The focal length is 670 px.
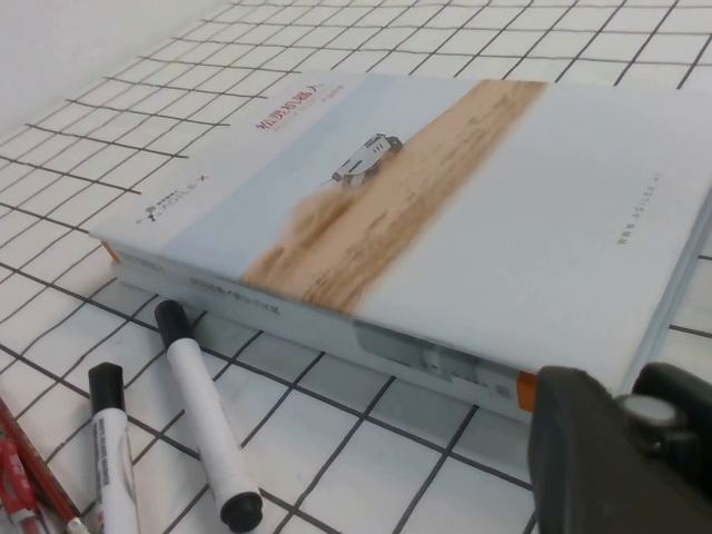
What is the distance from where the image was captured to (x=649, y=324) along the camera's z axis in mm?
241

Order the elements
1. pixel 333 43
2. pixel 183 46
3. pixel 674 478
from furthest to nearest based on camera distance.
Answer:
pixel 183 46, pixel 333 43, pixel 674 478

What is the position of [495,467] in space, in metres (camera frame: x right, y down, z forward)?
(0.054, 0.071, 0.249)

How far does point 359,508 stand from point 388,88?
0.285 metres

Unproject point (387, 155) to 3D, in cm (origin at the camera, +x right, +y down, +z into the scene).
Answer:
(2.1, -6.7, 37.4)

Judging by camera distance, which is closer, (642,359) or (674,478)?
(674,478)

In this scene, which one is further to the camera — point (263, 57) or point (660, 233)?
point (263, 57)

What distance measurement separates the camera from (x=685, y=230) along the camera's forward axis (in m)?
0.273

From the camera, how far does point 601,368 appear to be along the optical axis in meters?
0.229

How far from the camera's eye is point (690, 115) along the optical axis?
1.101 ft

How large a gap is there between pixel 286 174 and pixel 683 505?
0.318 meters

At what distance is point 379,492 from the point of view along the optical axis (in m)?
0.252

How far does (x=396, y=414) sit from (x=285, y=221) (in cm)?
11.9

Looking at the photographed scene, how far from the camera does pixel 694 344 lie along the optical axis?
27.1 centimetres

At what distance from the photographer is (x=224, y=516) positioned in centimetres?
24.7

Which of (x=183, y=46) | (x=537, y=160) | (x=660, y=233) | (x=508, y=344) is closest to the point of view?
(x=508, y=344)

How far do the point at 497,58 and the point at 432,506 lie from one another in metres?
0.382

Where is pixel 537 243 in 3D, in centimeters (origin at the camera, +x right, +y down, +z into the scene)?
(8.0, -1.4, 28.6)

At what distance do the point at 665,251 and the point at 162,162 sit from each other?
37.1 cm

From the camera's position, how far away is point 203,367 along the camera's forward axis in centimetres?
30.9

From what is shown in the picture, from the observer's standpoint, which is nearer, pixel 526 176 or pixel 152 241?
pixel 526 176

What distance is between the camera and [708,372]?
0.852 feet

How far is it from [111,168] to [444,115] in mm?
272
